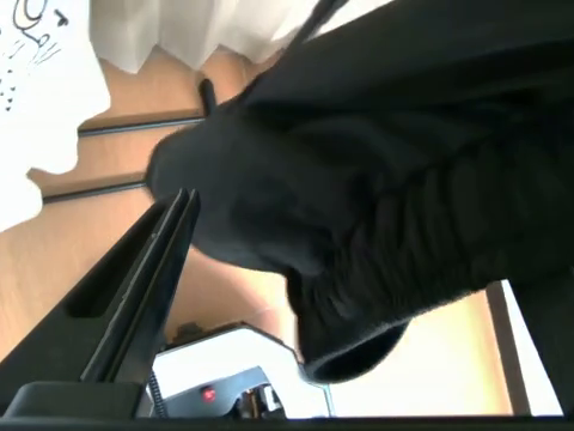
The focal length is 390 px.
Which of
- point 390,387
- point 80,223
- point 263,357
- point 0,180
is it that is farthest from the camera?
point 390,387

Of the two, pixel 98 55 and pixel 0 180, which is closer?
pixel 0 180

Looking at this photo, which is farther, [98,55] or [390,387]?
[390,387]

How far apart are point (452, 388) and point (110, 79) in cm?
154.0

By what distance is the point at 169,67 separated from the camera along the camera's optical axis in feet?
3.94

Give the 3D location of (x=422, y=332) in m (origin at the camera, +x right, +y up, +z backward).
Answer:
(0.495, -0.425, -1.391)

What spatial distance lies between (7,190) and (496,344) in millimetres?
1637

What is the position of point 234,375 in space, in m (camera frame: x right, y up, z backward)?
(-0.119, -0.370, -0.910)

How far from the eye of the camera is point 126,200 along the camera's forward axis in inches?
44.20

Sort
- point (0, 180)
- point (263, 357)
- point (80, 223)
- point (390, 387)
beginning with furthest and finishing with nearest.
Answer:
point (390, 387)
point (80, 223)
point (263, 357)
point (0, 180)

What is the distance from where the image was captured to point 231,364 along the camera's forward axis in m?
0.91

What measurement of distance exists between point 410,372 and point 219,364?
77.8 centimetres

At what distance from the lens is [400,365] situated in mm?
1344

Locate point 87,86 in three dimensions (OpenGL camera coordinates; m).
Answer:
(-0.346, 0.224, -0.699)

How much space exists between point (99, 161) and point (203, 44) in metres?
0.43

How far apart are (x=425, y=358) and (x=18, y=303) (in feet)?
4.15

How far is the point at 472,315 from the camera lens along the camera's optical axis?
4.847ft

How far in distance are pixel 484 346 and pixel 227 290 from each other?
1037mm

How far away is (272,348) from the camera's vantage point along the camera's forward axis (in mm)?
941

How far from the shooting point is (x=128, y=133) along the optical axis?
1143 millimetres

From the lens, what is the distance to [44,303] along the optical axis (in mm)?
1032

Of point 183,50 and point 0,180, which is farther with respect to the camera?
point 183,50

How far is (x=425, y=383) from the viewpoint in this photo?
1.37 meters
